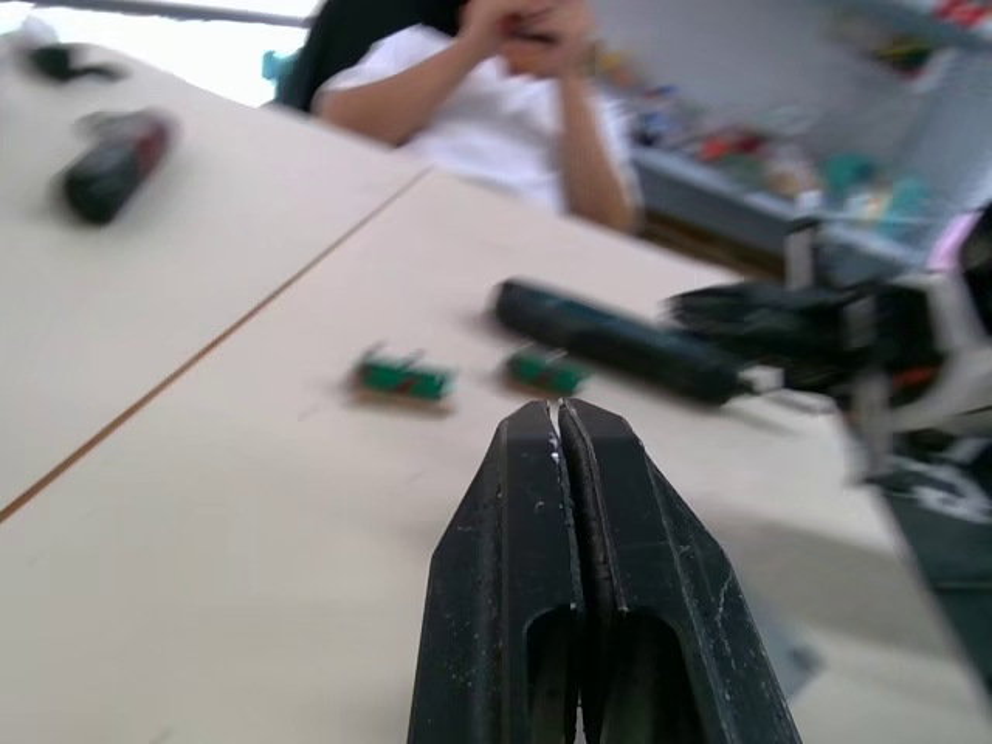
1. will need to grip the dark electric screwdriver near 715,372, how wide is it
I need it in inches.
1.3 in
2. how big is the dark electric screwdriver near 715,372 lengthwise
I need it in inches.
7.3 in
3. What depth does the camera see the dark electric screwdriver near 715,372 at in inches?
15.3 in
